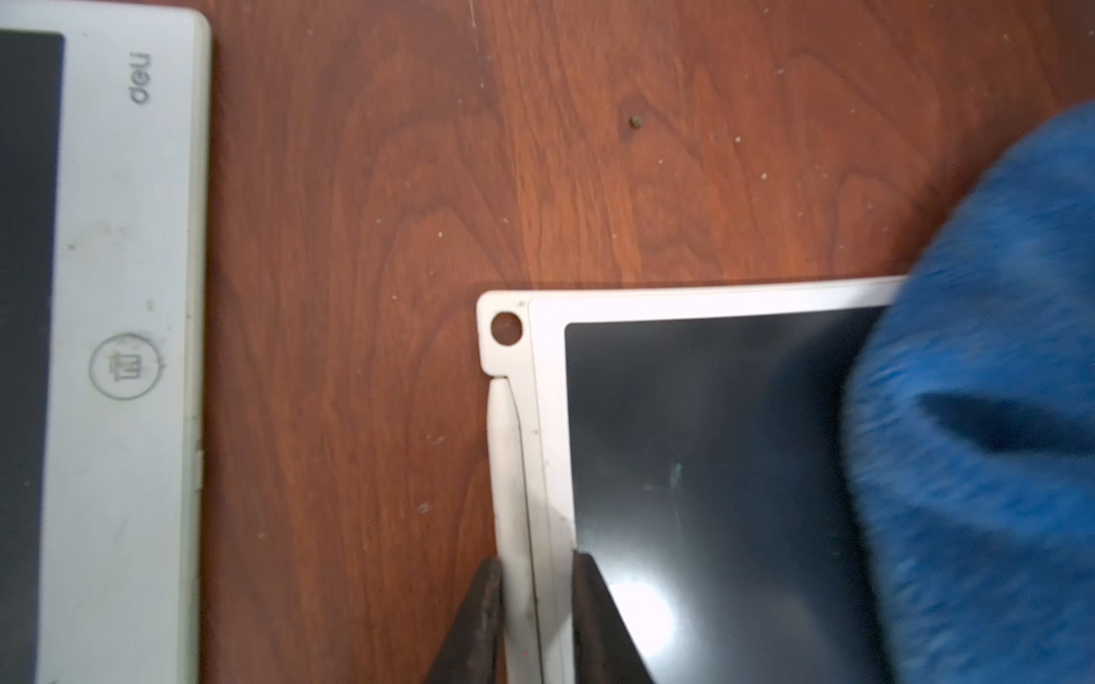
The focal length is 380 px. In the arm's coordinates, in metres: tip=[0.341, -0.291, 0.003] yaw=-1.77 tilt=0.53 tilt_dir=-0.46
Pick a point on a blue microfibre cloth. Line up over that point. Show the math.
Blue microfibre cloth: pixel (967, 428)
Where the gripper would land: (538, 569)
Error right in the picture ≈ 0.102 m
Error up in the picture ≈ 0.033 m
Picture right, in the arm's axes = (cos(yaw), sin(yaw)) = (cos(-1.77), sin(-1.77)) = (-0.198, -0.980)
Picture up, in the arm's axes = (-sin(yaw), cos(yaw)) = (0.980, -0.198)
Move = error right · picture right + error up · picture up = 0.102 · (-0.198, -0.980) + 0.033 · (0.980, -0.198) = (0.012, -0.106) m
New position = tip + move = (0.341, -0.291) + (0.012, -0.106) = (0.353, -0.397) m
Distance to move = √(0.012² + (-0.106)²) = 0.107 m
Already lined up (within 0.02 m)? 0.107 ≥ 0.02, so no
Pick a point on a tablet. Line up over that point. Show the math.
Tablet: pixel (663, 409)
Where the gripper would land: (538, 569)
Error right in the picture ≈ 0.032 m
Error up in the picture ≈ 0.036 m
Picture right, in the arm's axes = (cos(yaw), sin(yaw)) = (cos(-1.77), sin(-1.77)) = (-0.198, -0.980)
Picture up, in the arm's axes = (-sin(yaw), cos(yaw)) = (0.980, -0.198)
Move = error right · picture right + error up · picture up = 0.032 · (-0.198, -0.980) + 0.036 · (0.980, -0.198) = (0.029, -0.038) m
New position = tip + move = (0.341, -0.291) + (0.029, -0.038) = (0.370, -0.329) m
Distance to move = √(0.029² + (-0.038)²) = 0.048 m
Already lined up (within 0.02 m)? 0.048 ≥ 0.02, so no
